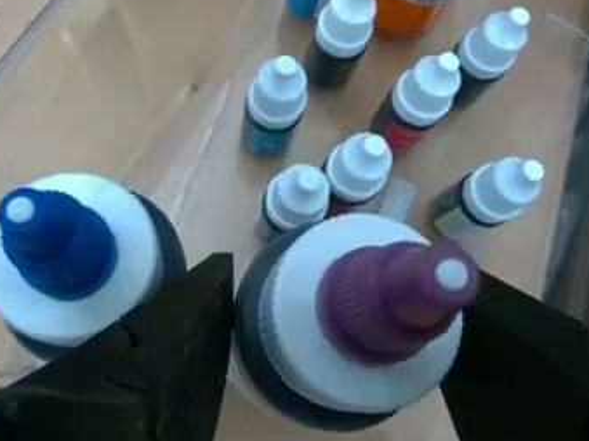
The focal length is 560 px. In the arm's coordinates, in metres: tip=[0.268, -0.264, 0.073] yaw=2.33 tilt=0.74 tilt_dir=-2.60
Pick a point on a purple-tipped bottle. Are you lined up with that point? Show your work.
Purple-tipped bottle: pixel (367, 315)
Spot straight below the gripper: (311, 277)
Gap right in the picture ≈ -0.004 m
Gap up in the picture ≈ -0.013 m
Picture right, in the arm's axes = (cos(yaw), sin(yaw)) = (cos(2.33), sin(2.33)) = (-0.688, 0.725)
Picture up, in the arm's axes = (-sin(yaw), cos(yaw)) = (-0.725, -0.688)
Move = gap right · picture right + gap up · picture up = -0.004 · (-0.688, 0.725) + (-0.013) · (-0.725, -0.688) = (0.012, 0.006) m
Target = tip + move = (0.268, -0.264) + (0.012, 0.006) = (0.280, -0.258) m
Distance to move = √(0.012² + 0.006²) = 0.013 m
Lined up (within 0.02 m)? 0.013 < 0.02, so yes
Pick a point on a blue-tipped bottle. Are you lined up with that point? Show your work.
Blue-tipped bottle: pixel (54, 252)
Spot straight below the gripper: (311, 277)
Gap right in the picture ≈ -0.043 m
Gap up in the picture ≈ -0.003 m
Picture right, in the arm's axes = (cos(yaw), sin(yaw)) = (cos(2.33), sin(2.33)) = (-0.688, 0.725)
Picture up, in the arm's axes = (-sin(yaw), cos(yaw)) = (-0.725, -0.688)
Move = gap right · picture right + gap up · picture up = -0.043 · (-0.688, 0.725) + (-0.003) · (-0.725, -0.688) = (0.032, -0.029) m
Target = tip + move = (0.268, -0.264) + (0.032, -0.029) = (0.300, -0.293) m
Distance to move = √(0.032² + (-0.029)²) = 0.043 m
Lined up (within 0.02 m)? 0.043 ≥ 0.02, so no
